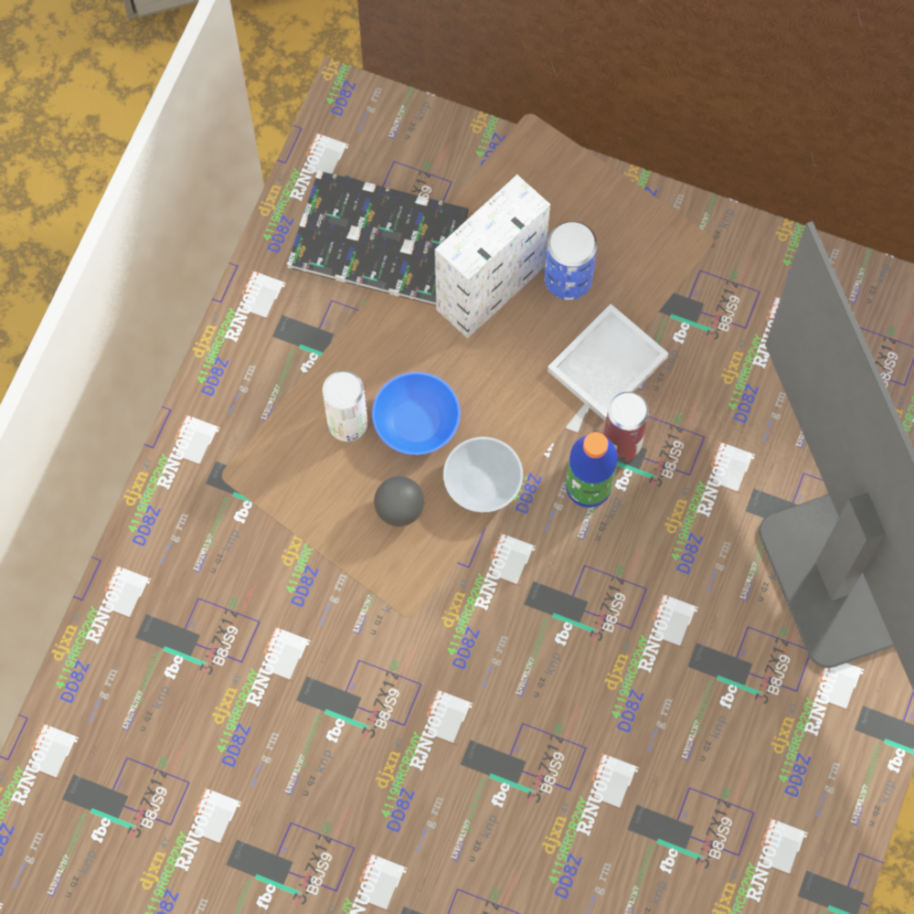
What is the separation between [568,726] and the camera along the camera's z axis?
9.571 ft

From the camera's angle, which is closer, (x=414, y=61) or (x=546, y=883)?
(x=546, y=883)

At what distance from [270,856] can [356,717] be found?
0.683 ft

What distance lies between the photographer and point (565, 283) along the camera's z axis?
305.6cm

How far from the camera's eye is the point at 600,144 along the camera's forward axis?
3473mm

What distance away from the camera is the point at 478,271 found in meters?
2.911

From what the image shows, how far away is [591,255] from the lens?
118.23 inches

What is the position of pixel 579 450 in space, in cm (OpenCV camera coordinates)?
(15.7, -0.9, 289.2)

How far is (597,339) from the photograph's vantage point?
121.63 inches

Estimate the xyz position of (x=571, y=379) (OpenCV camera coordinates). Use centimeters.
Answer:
(15.5, -10.5, 307.0)

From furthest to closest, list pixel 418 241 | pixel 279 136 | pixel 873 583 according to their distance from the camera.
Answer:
pixel 279 136 > pixel 418 241 > pixel 873 583

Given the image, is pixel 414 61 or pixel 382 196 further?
pixel 414 61

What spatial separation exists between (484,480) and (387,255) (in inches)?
13.80

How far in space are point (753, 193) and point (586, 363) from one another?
51.9 cm

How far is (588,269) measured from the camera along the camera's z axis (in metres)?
3.029

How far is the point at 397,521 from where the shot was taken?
2.960 m

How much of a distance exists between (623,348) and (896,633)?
0.557 meters

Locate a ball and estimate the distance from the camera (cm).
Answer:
(398,501), 294.8 cm

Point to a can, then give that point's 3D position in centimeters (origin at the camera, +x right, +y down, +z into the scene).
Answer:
(626, 424), at (21.8, -4.2, 291.0)
